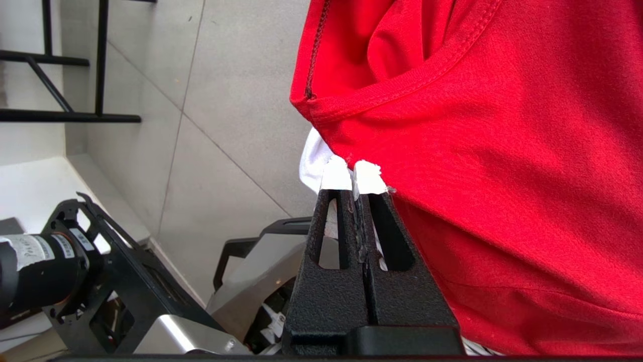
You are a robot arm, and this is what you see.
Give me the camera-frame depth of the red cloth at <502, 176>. 13.4cm
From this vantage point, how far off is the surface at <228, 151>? 89.5cm
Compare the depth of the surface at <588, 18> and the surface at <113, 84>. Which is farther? The surface at <113, 84>
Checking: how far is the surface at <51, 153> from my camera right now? 149.9cm
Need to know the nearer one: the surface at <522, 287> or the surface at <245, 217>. The surface at <522, 287>
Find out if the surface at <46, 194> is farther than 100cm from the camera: Yes
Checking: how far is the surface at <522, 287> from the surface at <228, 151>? 84.1cm
